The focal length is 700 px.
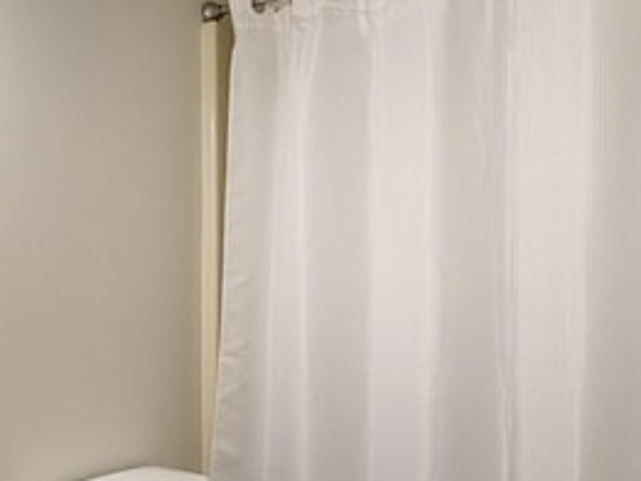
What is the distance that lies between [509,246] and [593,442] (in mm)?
421

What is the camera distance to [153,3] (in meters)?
1.74

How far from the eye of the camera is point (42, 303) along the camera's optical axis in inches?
54.1

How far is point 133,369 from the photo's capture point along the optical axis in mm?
1618

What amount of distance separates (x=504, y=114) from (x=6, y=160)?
102cm

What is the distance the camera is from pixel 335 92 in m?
1.74

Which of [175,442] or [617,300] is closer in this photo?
[617,300]

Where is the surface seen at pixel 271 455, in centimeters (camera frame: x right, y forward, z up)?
(-13, 172, -54)

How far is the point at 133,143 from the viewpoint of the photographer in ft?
5.42

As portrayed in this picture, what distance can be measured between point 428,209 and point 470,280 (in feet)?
0.58

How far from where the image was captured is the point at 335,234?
1717 millimetres

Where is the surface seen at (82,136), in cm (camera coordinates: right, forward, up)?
(-52, 150, 22)

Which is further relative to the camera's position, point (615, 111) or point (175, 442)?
point (175, 442)

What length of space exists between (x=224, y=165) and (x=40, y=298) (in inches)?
27.0

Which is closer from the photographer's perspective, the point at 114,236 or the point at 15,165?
the point at 15,165

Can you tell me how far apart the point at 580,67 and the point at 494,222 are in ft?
1.10

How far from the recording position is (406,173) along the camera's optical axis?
1.64m

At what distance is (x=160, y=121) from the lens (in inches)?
68.8

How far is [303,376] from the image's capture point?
1.69m

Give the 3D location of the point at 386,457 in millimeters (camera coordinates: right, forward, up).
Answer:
(145, 1599, -500)

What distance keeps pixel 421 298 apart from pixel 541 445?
387 mm
